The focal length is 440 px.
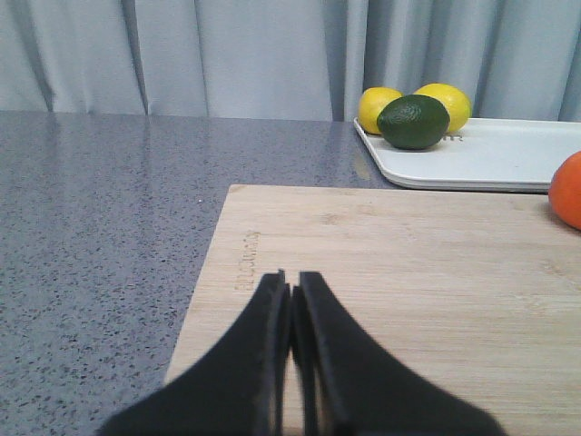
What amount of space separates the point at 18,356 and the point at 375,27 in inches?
24.51

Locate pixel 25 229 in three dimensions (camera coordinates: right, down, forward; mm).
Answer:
(-196, 23, 331)

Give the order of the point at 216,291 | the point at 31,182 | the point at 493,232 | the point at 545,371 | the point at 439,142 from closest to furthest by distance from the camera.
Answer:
the point at 545,371
the point at 216,291
the point at 493,232
the point at 31,182
the point at 439,142

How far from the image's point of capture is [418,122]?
0.511m

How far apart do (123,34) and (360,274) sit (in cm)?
53.4

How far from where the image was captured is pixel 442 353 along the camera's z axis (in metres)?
0.202

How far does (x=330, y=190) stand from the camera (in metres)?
0.381

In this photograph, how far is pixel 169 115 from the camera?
67.9cm

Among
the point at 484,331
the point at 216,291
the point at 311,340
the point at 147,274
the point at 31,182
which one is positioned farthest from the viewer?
the point at 31,182

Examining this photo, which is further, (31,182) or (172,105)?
(172,105)

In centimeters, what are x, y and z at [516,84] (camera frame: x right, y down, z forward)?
(35.1, -17.7, 69.7)

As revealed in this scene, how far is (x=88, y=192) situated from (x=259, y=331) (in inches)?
14.14

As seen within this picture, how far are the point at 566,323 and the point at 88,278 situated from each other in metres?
0.268

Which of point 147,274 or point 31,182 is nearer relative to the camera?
point 147,274

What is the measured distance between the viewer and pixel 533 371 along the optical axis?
0.642 ft

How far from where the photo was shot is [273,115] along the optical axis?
2.253ft

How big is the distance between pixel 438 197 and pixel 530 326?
165 mm

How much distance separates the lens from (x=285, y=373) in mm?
106

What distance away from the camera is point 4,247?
12.06 inches

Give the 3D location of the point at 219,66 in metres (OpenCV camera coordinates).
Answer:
(-0.106, -0.193, 0.658)

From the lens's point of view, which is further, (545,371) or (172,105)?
(172,105)

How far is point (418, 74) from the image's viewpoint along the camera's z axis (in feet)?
2.344

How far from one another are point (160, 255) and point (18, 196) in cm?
17.4
